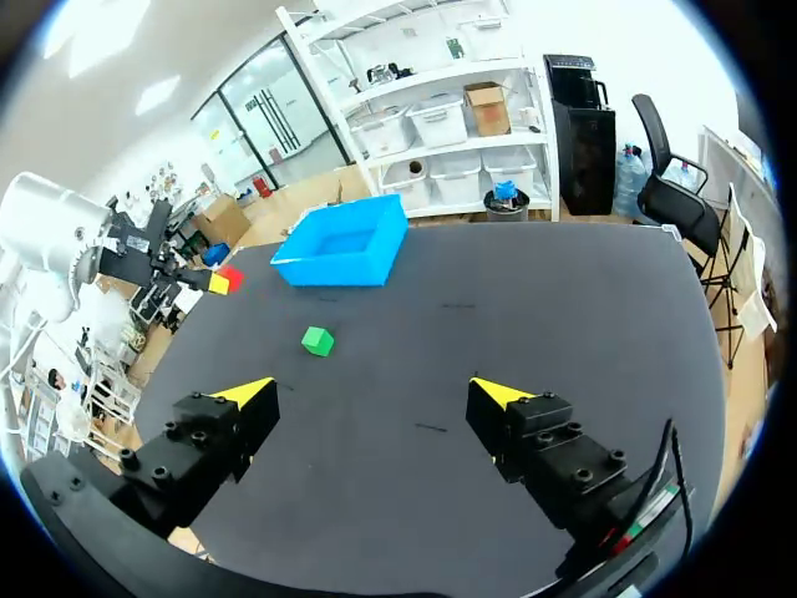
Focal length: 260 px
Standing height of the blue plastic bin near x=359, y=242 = 7.3 centimetres
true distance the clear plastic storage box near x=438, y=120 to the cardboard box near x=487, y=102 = 26.5 centimetres
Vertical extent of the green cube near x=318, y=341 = 2.8 centimetres
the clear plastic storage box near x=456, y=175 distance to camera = 135.3 centimetres
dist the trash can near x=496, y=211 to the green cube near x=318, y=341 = 118.0 centimetres
